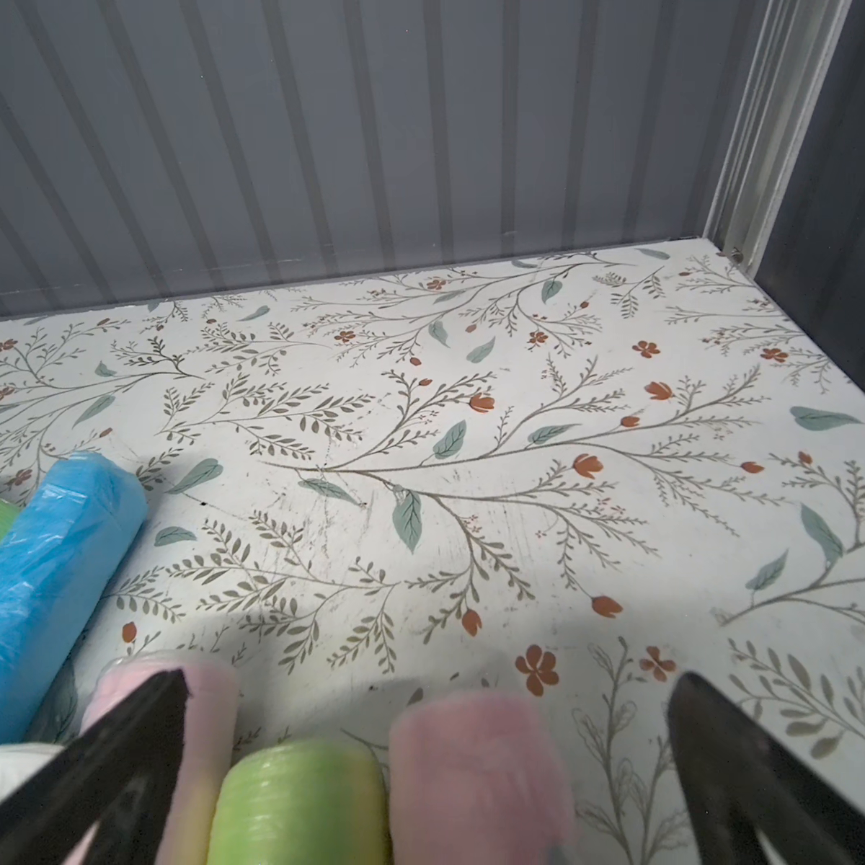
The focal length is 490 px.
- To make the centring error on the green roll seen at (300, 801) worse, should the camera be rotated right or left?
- right
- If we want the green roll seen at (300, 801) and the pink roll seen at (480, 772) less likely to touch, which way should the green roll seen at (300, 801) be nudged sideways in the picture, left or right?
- left
